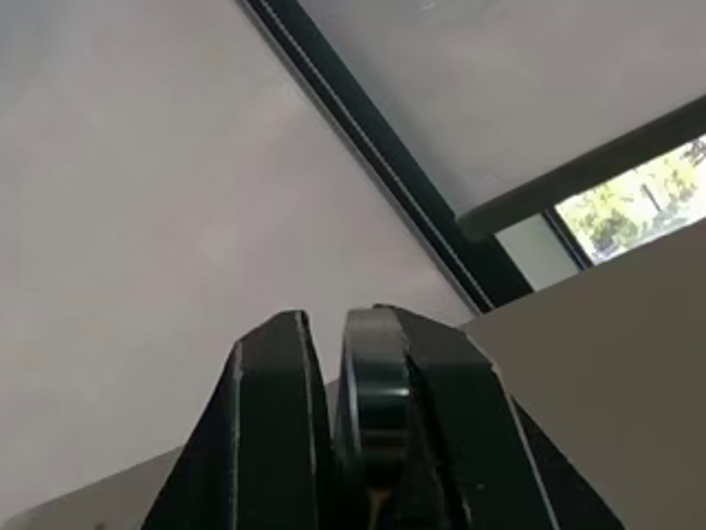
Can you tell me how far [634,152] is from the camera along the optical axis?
27.55 inches

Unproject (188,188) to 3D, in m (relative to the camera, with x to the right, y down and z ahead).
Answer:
(-0.161, -0.075, 0.845)

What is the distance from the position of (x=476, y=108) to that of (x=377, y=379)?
2.245 feet

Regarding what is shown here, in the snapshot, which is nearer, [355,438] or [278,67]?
[355,438]

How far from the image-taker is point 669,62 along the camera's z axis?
26.16 inches

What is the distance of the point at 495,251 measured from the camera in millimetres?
790

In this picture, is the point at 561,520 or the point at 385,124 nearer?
the point at 561,520

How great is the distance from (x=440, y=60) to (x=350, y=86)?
0.263 feet

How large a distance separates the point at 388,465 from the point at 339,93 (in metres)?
0.701

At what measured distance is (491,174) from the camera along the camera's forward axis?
76.5cm

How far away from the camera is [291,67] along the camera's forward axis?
76.3 cm

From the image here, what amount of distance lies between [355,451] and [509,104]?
0.683 m

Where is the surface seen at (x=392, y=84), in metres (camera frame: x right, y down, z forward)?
(0.033, -0.152, 0.748)

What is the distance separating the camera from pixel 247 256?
870mm

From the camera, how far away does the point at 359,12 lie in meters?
0.720

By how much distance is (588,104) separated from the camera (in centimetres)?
70.3

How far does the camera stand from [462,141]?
0.758 m

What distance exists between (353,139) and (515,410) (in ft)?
2.335

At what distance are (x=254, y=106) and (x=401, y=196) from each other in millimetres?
156

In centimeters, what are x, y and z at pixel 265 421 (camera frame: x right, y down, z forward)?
(-0.7, 1.3, 7.2)
